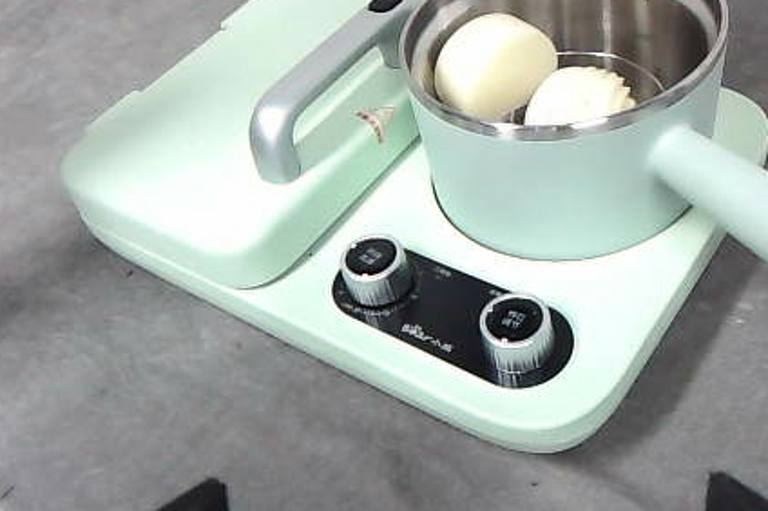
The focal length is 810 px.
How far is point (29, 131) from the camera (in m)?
0.654
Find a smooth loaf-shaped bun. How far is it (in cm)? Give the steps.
Position in the image: (497, 57)
Edges: (454, 32), (530, 99)
Size in the image = √((530 - 454)² + (99 - 32)²) = 101 px
Real size ≈ 5.2 cm
Distance from the camera = focal length × real size / size in the image = 810 × 5.2 / 101 = 41.7 cm
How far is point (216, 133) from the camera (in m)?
0.465
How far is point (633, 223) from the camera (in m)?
0.395
